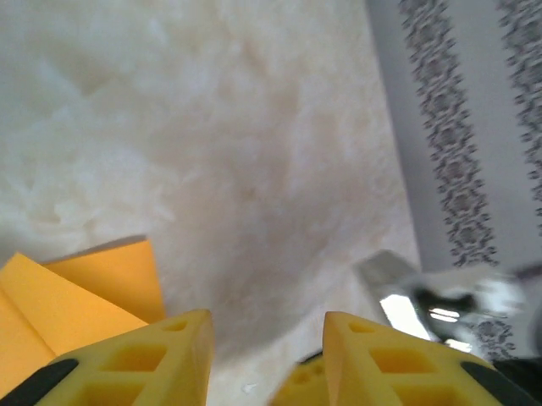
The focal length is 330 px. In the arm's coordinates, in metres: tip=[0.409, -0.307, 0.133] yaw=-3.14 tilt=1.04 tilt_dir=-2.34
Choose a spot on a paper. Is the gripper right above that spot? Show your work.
Paper: at (85, 296)
Spot straight below the gripper: (97, 304)
Error right in the image: about -0.005 m
Error up in the image: about 0.004 m
Image right, in the arm's axes = (cos(yaw), sin(yaw)) = (cos(-3.14), sin(-3.14)) = (-1.000, -0.002)
Image up, in the arm's axes = (-sin(yaw), cos(yaw)) = (0.002, -1.000)
Move = error right * image right + error up * image up = -0.005 * (-1.000, -0.002) + 0.004 * (0.002, -1.000) = (0.005, -0.004) m
Target = tip + move = (0.409, -0.307) + (0.005, -0.004) = (0.414, -0.311) m
Length of the move = sqrt(0.005^2 + (-0.004)^2) = 0.006 m
Lined up (within 0.02 m)? 0.006 < 0.02, so yes
